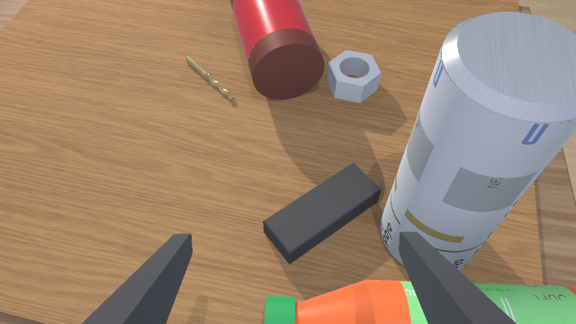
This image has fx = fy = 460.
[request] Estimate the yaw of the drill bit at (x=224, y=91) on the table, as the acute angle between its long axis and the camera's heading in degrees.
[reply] 41°.
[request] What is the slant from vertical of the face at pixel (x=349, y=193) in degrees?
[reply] 90°.
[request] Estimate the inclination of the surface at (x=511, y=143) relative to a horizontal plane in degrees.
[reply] 90°.
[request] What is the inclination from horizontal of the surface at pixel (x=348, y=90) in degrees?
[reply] 90°.
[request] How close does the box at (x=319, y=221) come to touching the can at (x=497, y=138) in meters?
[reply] 0.006 m.
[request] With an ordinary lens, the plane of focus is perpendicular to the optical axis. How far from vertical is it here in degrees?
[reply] 55°.
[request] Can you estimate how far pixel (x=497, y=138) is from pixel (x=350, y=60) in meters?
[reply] 0.188 m.
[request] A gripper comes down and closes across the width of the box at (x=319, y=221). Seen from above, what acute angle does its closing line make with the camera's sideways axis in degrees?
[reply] 53°.
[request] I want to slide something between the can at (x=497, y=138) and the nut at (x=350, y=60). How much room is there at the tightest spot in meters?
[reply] 0.078 m.
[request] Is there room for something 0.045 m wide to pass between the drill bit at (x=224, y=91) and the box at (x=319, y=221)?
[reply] Yes.
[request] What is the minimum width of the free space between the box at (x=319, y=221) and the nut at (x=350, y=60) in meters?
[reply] 0.062 m.
